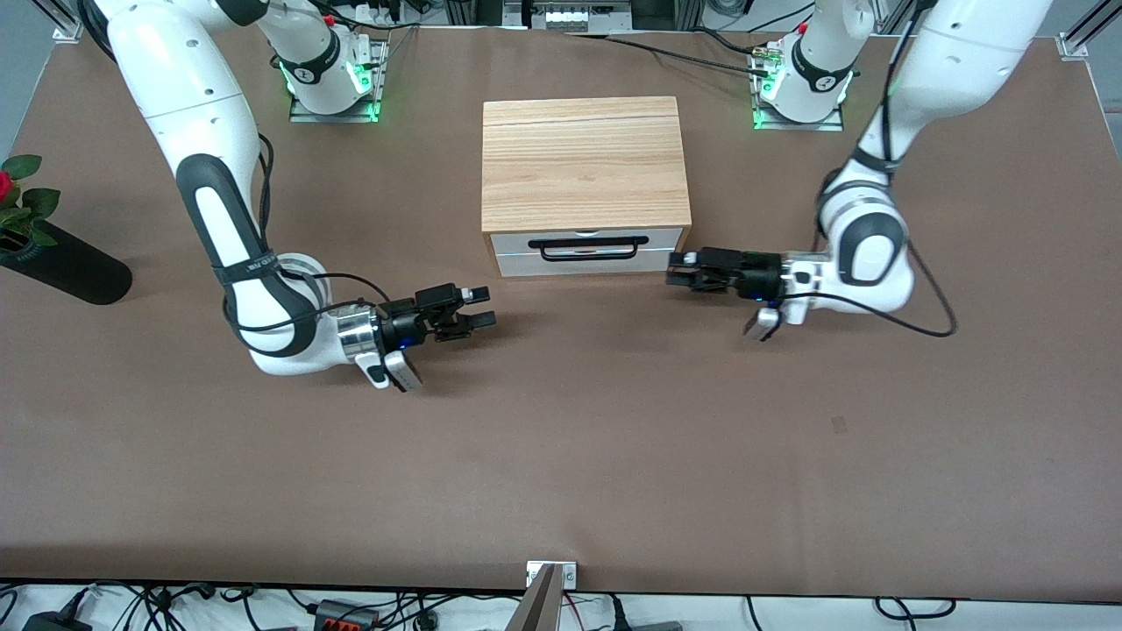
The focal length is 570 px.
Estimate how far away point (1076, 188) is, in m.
1.205
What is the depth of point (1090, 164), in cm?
123.0
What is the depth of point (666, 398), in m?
1.064
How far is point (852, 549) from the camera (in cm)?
97.8
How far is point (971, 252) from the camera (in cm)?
115.8
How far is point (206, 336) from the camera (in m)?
1.107
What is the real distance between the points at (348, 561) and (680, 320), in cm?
73.5
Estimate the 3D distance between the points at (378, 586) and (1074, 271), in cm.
145.3
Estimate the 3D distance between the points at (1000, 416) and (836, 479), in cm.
33.7
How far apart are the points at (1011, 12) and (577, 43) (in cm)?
90.1
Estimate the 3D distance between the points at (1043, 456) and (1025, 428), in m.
0.052
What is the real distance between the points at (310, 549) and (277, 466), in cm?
15.8
